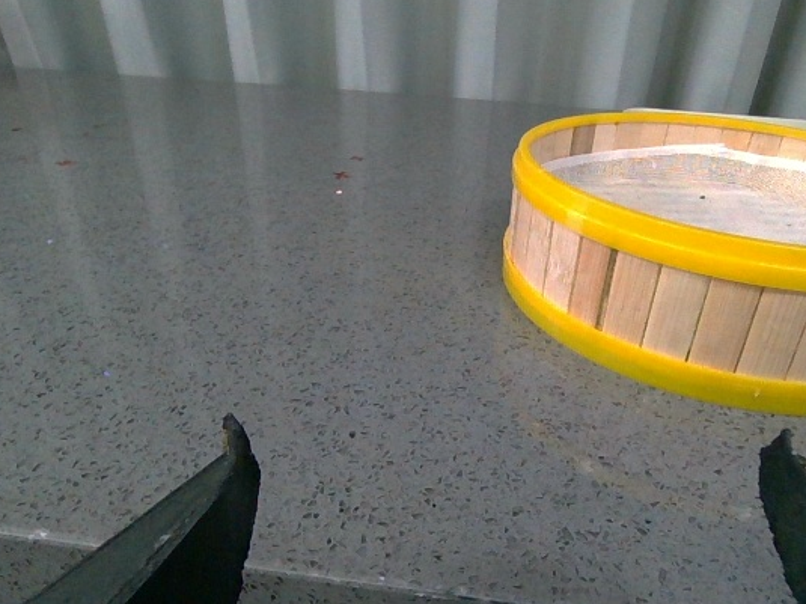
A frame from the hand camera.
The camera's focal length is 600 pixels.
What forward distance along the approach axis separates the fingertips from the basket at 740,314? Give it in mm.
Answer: For the fingertips to be even with the basket at 740,314, the arm must advance 112 mm.
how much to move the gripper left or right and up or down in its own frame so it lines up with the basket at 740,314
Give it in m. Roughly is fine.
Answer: To center the basket at 740,314 on the tool axis, the gripper moves 0.09 m right and 0.03 m down.
